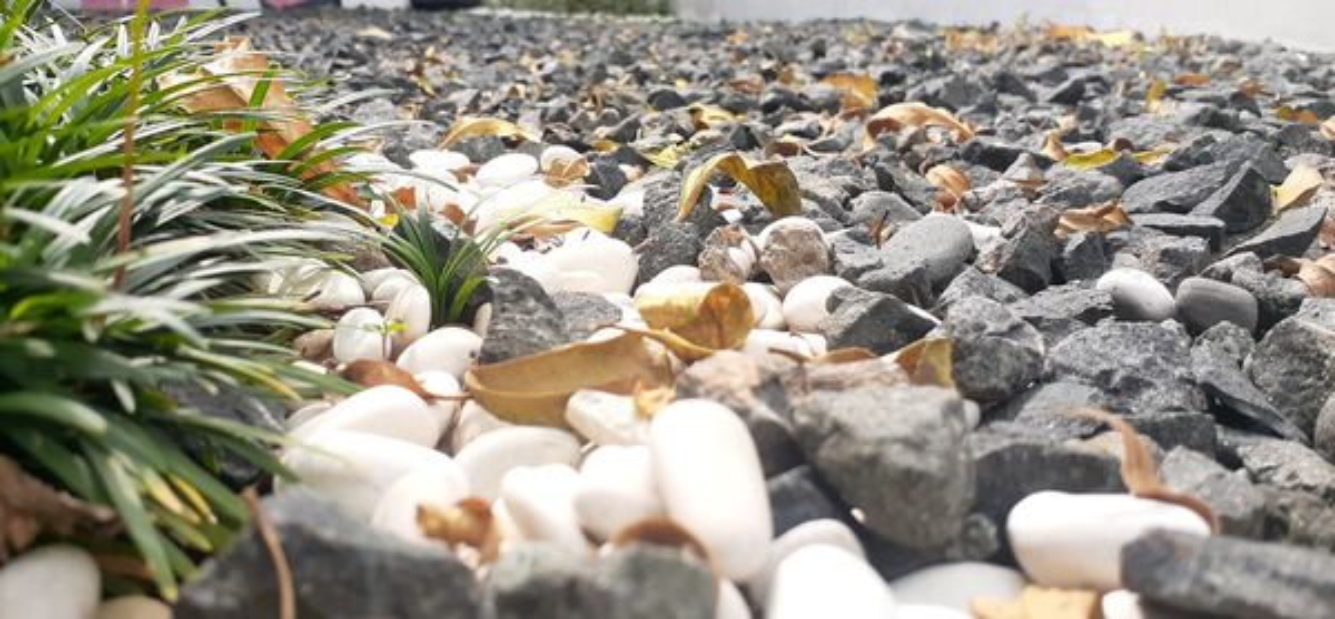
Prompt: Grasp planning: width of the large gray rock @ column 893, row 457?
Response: 4.6 cm

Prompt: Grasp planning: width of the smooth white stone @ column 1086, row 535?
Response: 2.2 cm

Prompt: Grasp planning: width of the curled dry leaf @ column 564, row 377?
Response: 2.1 cm

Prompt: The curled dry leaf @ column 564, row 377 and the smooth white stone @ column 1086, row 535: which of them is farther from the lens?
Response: The curled dry leaf

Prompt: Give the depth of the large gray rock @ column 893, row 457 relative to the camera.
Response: 43.5 cm

